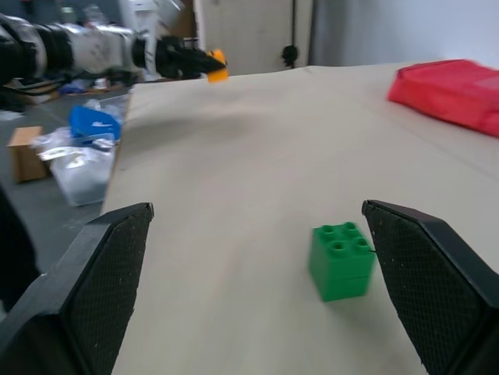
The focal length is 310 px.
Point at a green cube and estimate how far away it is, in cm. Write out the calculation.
Pixel: (341, 261)
Endpoints: (336, 225), (347, 298)
Apparent size = √((347 - 336)² + (298 - 225)²) = 74 px
Physical size ≈ 4.7 cm
Distance = focal length · physical size / apparent size = 310 · 4.7 / 74 = 19.7 cm
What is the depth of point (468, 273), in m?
0.06
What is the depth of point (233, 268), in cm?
22.1
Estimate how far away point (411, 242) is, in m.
0.08
